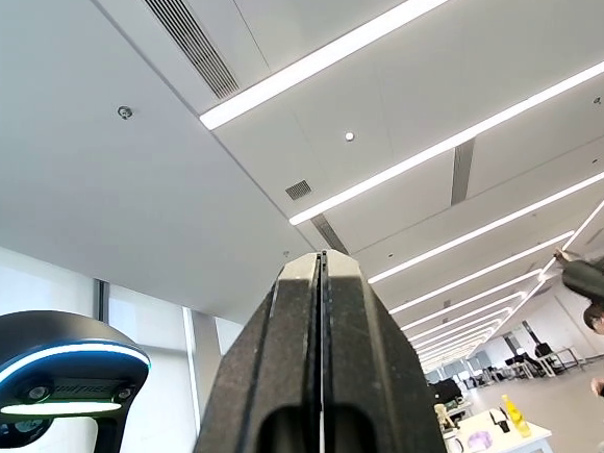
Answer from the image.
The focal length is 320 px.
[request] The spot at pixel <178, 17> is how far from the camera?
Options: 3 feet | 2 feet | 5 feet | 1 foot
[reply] 5 feet
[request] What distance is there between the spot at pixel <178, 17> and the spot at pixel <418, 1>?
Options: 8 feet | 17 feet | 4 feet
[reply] 4 feet
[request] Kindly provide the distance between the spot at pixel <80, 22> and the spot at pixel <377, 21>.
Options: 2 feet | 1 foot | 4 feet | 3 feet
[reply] 4 feet
